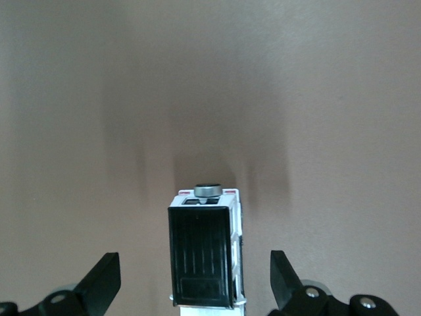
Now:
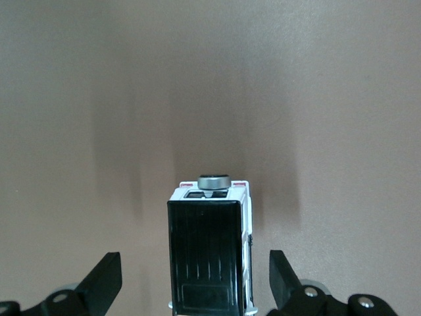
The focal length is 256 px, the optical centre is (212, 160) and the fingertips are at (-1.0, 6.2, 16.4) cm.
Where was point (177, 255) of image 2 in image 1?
[177, 253]
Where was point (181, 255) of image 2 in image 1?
[179, 253]
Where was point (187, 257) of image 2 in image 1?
[185, 255]
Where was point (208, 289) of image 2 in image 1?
[203, 282]
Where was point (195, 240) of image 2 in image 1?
[192, 240]
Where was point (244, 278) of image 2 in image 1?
[234, 273]
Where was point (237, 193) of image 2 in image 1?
[227, 200]
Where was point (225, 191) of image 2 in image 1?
[217, 198]
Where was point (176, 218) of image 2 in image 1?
[175, 222]
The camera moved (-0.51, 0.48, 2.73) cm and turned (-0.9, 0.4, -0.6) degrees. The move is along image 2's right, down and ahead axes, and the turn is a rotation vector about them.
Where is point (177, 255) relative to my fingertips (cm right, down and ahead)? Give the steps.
Match in image 1: (177, 253)
Lens distortion: small
With the camera's turn undone = (177, 253) rotated by (0.9, -0.4, 0.6) degrees = (174, 248)
Disparity in y = 248 - 255 = -7 px, too small to triangulate
Estimated depth: about 14.9 cm
Right of the camera = (x - centre x) * depth / focal length = (177 - 212) * 14.9 / 256 = -2.0 cm
Down from the camera = (y - centre y) * depth / focal length = (255 - 160) * 14.9 / 256 = 5.5 cm
From the fingertips = (right, down, depth) - fingertips = (-2.0, 5.5, 14.9) - (-1.0, 6.2, 16.4) = (-1.0, -0.7, -1.5) cm
Between the fingers? yes
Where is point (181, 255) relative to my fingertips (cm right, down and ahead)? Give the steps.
Match in image 1: (179, 253)
Lens distortion: small
With the camera's turn undone = (179, 253) rotated by (0.9, -0.4, 0.6) degrees = (176, 248)
Disparity in y = 248 - 255 = -7 px, too small to triangulate
Estimated depth: about 14.9 cm
Right of the camera = (x - centre x) * depth / focal length = (181 - 212) * 14.9 / 256 = -1.8 cm
Down from the camera = (y - centre y) * depth / focal length = (255 - 160) * 14.9 / 256 = 5.5 cm
From the fingertips = (right, down, depth) - fingertips = (-1.8, 5.5, 14.9) - (-1.0, 6.2, 16.4) = (-0.8, -0.7, -1.5) cm
Between the fingers? yes
